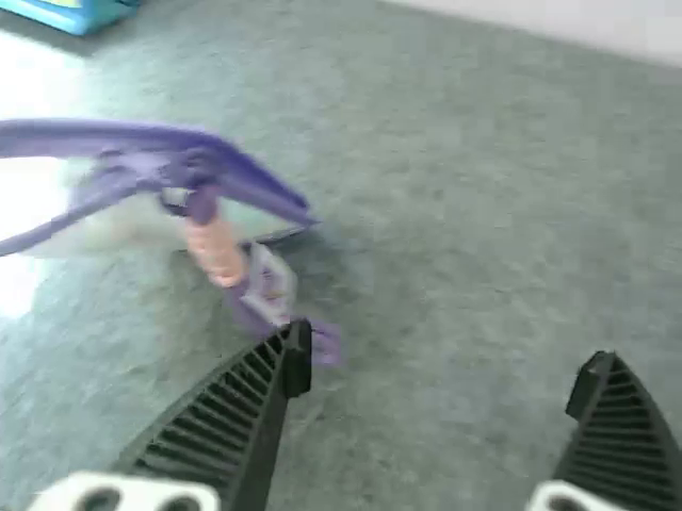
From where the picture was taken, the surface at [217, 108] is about 41.8 cm away.
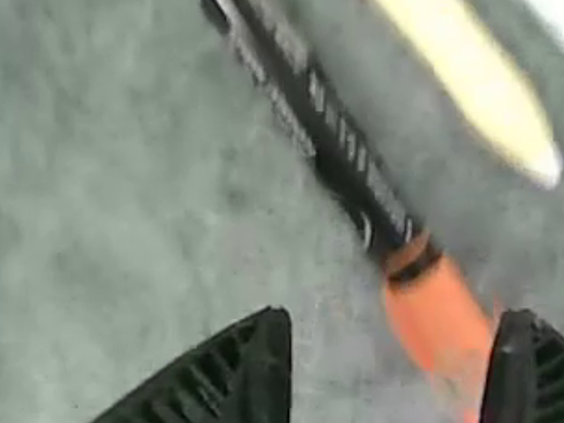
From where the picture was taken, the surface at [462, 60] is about 13.3 cm away.
